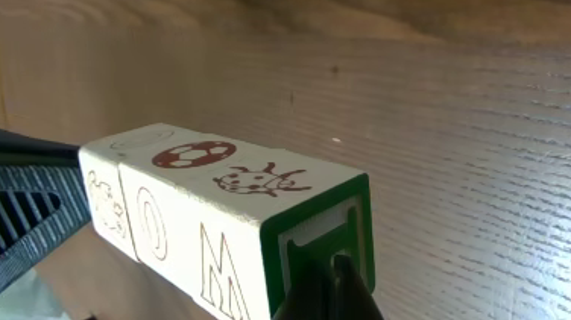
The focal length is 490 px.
- greater camera distance (the surface at (424, 203), the surface at (309, 232)): The surface at (424, 203).
- the surface at (20, 43) distance to camera: 703 mm.
- the surface at (258, 249) distance from the surface at (20, 43): 736 mm.
- sensor-to-surface at (179, 3) distance: 340 mm.
